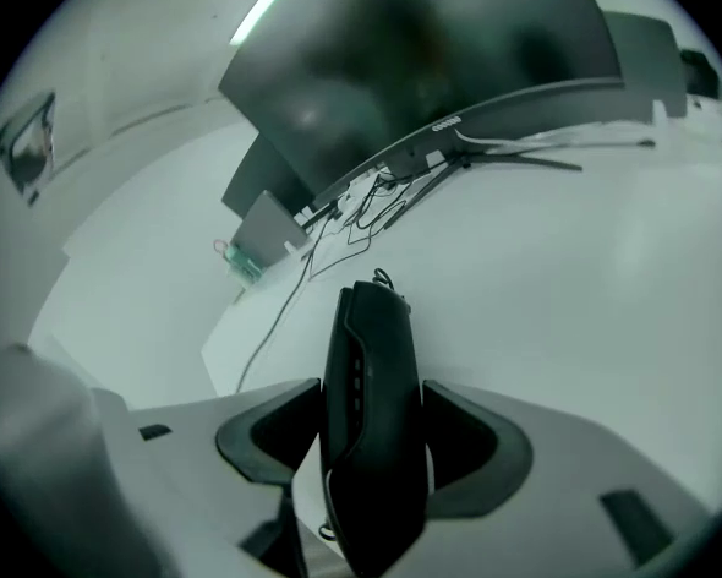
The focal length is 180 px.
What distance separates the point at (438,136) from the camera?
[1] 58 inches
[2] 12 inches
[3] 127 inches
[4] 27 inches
[2]
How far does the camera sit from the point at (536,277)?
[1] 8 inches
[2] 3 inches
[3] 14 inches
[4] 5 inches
[4]
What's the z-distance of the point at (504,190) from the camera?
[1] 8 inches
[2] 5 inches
[1]
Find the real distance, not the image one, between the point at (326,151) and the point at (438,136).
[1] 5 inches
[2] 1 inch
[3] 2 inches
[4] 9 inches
[4]
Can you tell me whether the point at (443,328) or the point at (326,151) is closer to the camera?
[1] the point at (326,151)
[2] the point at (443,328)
[2]
